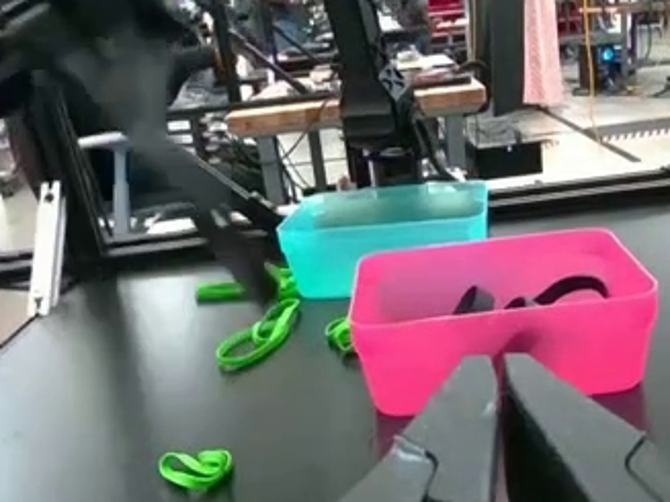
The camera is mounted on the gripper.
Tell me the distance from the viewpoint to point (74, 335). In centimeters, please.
From the lens, point (74, 335) is about 65.4 cm away.
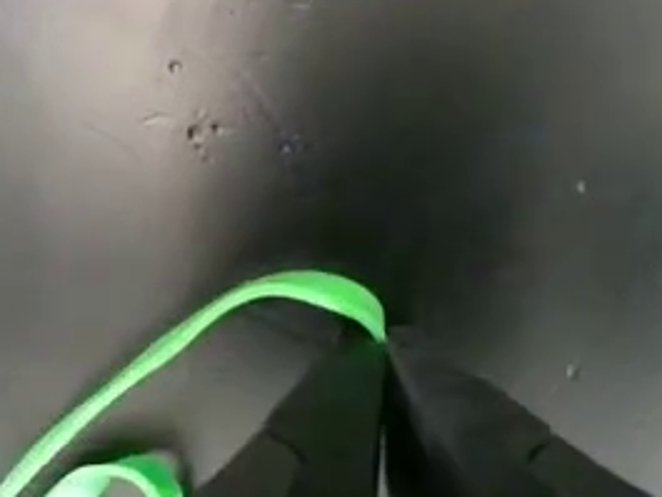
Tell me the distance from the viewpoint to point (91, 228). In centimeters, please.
From the lens, point (91, 228) is about 10.6 cm away.
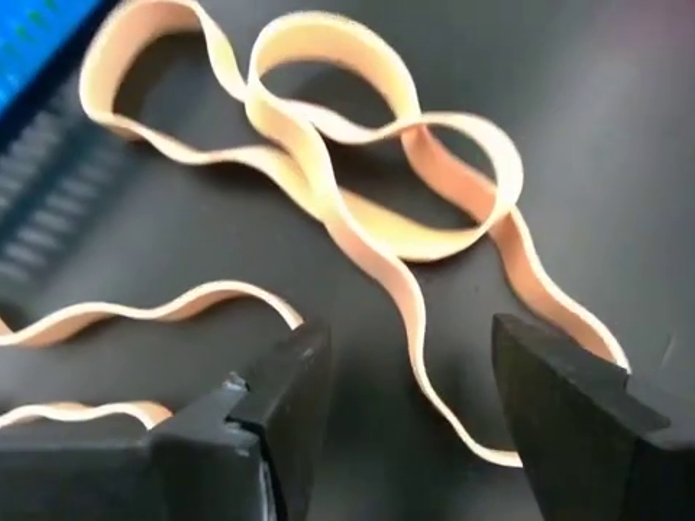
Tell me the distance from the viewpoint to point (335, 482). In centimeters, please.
From the lens, point (335, 482) is about 13.2 cm away.
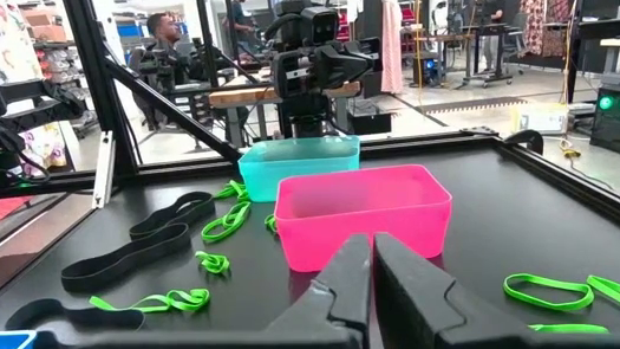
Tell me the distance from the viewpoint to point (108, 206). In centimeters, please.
From the lens, point (108, 206) is about 68.7 cm away.
